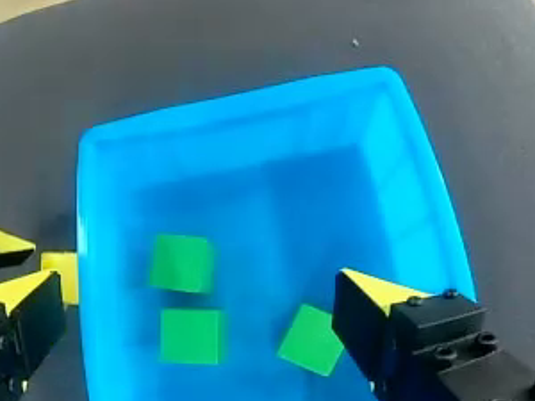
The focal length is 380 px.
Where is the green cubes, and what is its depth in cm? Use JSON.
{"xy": [186, 261], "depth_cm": 19.0}
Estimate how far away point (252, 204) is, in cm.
22.6
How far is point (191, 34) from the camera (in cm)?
30.2
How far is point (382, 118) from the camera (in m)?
0.190
